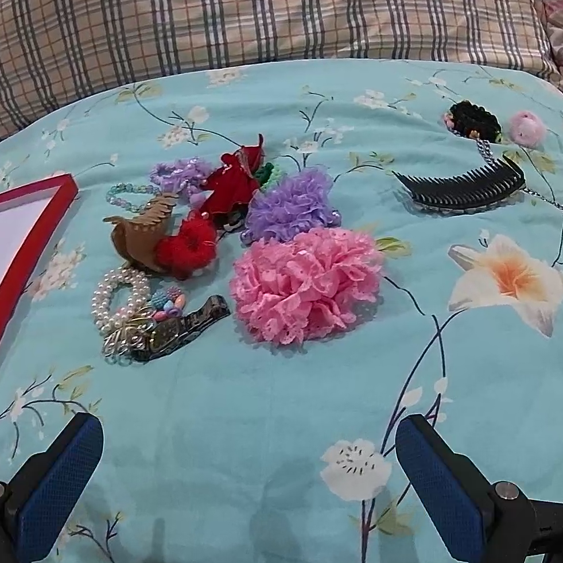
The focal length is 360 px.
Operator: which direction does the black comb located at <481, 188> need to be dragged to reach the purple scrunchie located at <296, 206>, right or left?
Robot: Left.
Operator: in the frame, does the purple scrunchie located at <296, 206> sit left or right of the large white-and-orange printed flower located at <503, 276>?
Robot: Left.
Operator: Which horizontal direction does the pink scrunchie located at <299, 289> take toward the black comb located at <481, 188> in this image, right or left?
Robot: Right.
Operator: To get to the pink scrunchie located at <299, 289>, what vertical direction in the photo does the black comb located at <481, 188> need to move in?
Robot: Down.
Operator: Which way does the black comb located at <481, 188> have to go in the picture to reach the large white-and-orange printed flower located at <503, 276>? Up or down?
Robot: Down.
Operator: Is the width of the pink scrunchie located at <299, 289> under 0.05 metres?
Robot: No.
